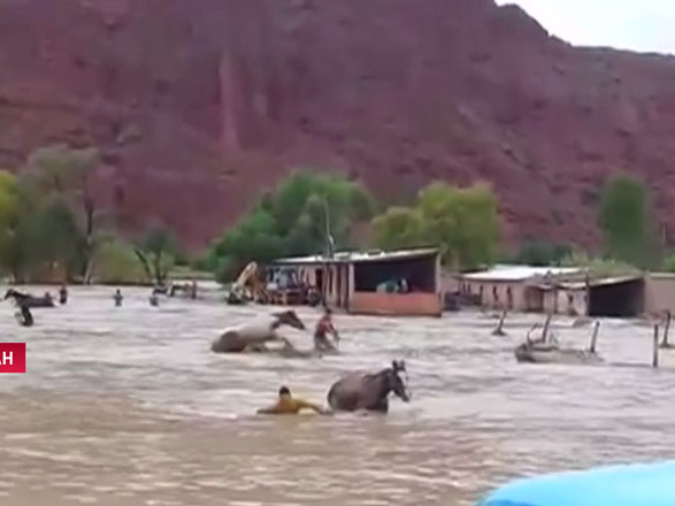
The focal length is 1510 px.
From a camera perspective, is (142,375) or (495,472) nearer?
(495,472)

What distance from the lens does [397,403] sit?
23128 millimetres

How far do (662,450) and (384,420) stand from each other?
4179 mm

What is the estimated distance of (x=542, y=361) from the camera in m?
35.6

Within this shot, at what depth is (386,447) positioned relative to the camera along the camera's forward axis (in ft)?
57.5

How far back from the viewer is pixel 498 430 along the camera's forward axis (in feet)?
65.4

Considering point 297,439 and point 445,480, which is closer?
point 445,480

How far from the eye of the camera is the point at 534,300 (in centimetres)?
7360

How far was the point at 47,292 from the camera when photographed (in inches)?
2894

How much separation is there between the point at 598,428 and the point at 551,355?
15.9 m

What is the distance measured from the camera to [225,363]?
31.9 m

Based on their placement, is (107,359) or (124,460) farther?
(107,359)

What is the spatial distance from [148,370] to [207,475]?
48.7 ft

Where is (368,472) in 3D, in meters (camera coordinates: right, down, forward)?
(0.32, 2.22, 15.35)

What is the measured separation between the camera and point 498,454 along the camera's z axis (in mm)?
17194

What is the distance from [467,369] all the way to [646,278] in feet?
141

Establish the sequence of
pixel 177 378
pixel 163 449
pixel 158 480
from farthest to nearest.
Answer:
pixel 177 378 → pixel 163 449 → pixel 158 480

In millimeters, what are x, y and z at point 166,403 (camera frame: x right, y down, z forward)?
(-2564, 2246, 22632)

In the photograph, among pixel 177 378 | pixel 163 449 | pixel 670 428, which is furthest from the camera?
pixel 177 378

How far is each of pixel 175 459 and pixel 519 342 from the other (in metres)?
30.1

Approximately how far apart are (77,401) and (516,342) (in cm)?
2468

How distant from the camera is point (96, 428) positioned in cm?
1890

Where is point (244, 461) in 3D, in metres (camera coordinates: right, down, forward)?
(-0.98, 2.20, 15.93)
